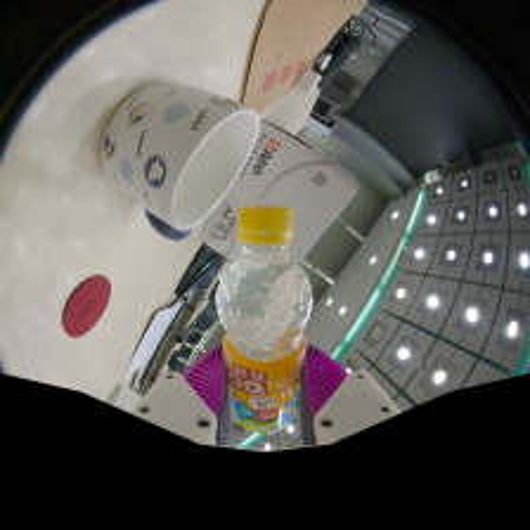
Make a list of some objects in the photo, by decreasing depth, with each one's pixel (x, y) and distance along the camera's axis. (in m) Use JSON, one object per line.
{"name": "white box", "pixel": [280, 169], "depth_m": 0.358}
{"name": "white paper cup", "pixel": [173, 150], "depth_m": 0.077}

